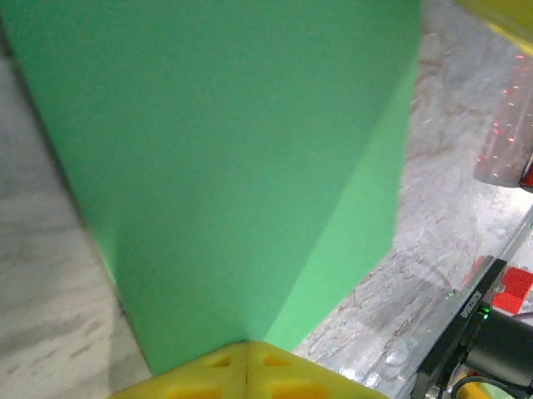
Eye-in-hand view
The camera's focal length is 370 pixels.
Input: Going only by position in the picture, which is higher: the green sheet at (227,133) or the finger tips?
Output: the green sheet at (227,133)
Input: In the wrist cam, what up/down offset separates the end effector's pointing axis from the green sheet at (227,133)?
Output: 58 mm up
